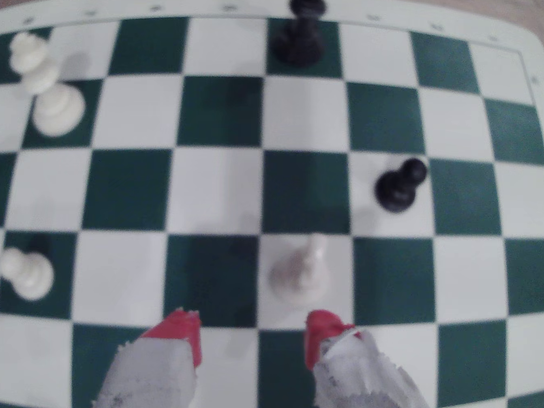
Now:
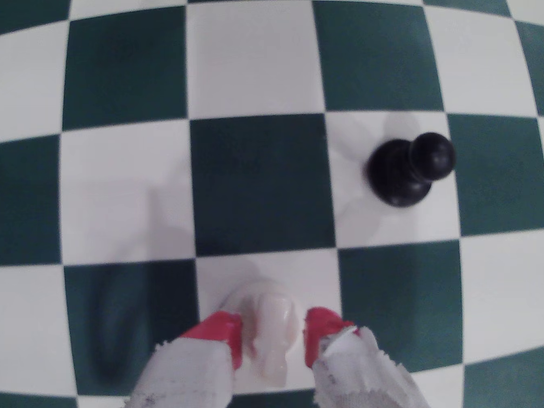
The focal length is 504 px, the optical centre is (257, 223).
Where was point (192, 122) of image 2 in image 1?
[265, 151]
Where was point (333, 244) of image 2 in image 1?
[349, 233]
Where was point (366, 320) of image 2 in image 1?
[370, 285]
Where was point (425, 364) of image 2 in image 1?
[408, 319]
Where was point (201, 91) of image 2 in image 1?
[272, 131]
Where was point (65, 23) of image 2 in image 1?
[180, 77]
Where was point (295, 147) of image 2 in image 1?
[328, 172]
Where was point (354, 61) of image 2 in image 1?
[368, 121]
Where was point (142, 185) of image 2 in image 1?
[229, 187]
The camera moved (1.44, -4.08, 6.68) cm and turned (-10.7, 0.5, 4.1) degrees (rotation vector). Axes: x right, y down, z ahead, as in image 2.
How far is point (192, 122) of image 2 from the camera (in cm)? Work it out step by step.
In image 1: (265, 151)
Lens distortion: small
Without the rotation = (265, 151) rotated by (10.7, -0.5, -4.1) degrees = (252, 51)
Shift in y = 51 - 122 = -71 px
Pixels from centre = 51 - 223 = -172 px
Depth = (focal length * move down - pixels from centre * move ahead) / shift = (504 * (-4.08) - (-172) * 6.68) / (-71) = (-2056.32 - (-1148.96)) / (-71) = -907.36 / (-71) = 12.8 cm
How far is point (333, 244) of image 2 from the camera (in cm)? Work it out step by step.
In image 1: (349, 233)
Lens distortion: small
Without the rotation = (349, 233) rotated by (10.7, -0.5, -4.1) degrees = (343, 132)
Shift in y = 132 - 244 = -112 px
Pixels from centre = 132 - 223 = -91 px
Depth = (focal length * move down - pixels from centre * move ahead) / shift = (504 * (-4.08) - (-91) * 6.68) / (-112) = (-2056.32 - (-607.88)) / (-112) = -1448.44 / (-112) = 12.9 cm
